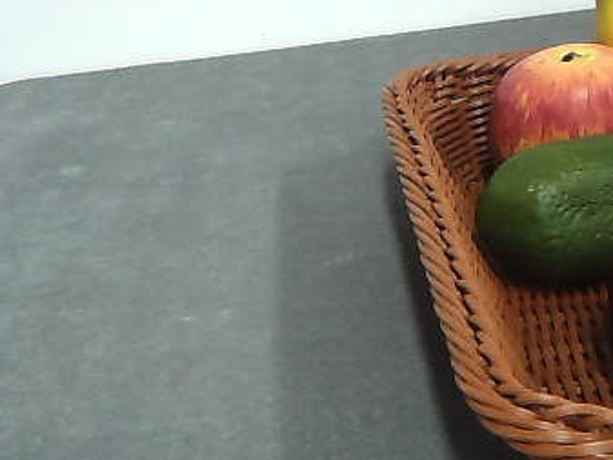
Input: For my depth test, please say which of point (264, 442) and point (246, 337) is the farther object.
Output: point (246, 337)
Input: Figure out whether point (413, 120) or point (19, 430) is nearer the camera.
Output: point (19, 430)
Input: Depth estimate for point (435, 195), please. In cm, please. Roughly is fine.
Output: 32
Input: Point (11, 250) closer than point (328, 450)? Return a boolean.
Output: False
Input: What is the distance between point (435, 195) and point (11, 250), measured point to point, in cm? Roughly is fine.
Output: 25
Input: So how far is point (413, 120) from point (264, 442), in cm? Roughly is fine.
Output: 17
